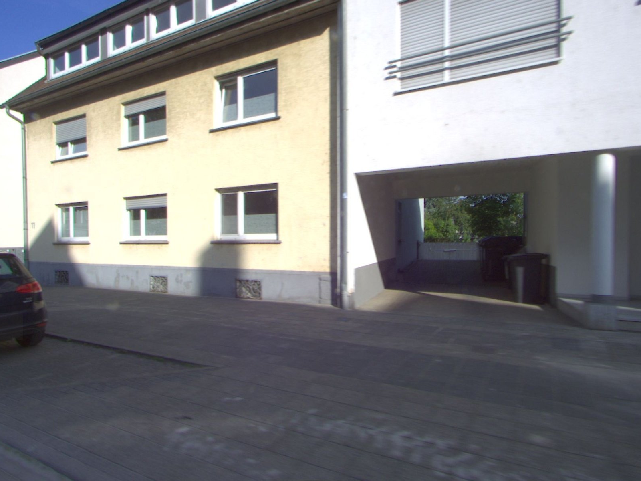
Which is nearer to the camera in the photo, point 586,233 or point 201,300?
point 586,233

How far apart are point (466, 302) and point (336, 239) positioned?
128 inches

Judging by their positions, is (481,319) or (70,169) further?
(70,169)

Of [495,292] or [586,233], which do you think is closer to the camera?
[586,233]

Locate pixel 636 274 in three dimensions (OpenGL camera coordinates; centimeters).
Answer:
(604, -63, -768)

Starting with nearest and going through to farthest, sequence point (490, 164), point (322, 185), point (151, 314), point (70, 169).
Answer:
point (490, 164) < point (151, 314) < point (322, 185) < point (70, 169)

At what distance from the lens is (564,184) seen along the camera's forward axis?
794cm

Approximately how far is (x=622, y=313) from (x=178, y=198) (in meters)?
9.90

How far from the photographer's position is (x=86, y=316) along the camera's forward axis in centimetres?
762

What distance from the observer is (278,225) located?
355 inches

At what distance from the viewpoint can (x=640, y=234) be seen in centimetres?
765

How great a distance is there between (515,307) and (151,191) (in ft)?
31.9

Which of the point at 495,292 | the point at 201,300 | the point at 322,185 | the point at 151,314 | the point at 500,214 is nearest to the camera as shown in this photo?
the point at 151,314

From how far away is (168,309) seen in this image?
27.0 ft

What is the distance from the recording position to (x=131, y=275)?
38.0ft

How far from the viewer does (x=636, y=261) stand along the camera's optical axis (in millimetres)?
7687

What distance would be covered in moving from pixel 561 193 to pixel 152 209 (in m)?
12.0

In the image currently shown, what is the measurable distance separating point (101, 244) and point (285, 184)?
7.13 meters

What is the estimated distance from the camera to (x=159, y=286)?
37.1 feet

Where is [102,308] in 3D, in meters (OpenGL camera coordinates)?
(-4.75, -1.43, -8.42)

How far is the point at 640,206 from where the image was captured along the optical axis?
25.1 ft

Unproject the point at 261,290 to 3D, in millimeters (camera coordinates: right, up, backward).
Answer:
(-1394, -1140, -9241)

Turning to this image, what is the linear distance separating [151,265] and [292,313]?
5689 millimetres
